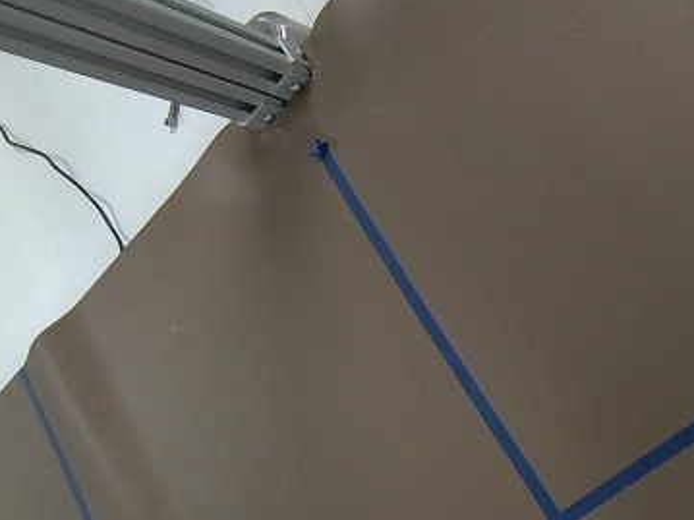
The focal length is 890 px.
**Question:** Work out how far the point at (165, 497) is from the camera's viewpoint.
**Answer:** Roughly 0.766 m

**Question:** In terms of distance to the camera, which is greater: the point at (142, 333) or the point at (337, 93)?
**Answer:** The point at (142, 333)

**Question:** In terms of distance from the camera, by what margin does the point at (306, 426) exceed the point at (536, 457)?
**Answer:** Roughly 0.117 m

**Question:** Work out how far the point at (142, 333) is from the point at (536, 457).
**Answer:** Roughly 0.385 m

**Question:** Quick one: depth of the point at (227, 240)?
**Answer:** Roughly 0.741 m

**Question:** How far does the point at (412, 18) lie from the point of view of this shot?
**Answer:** Roughly 0.647 m

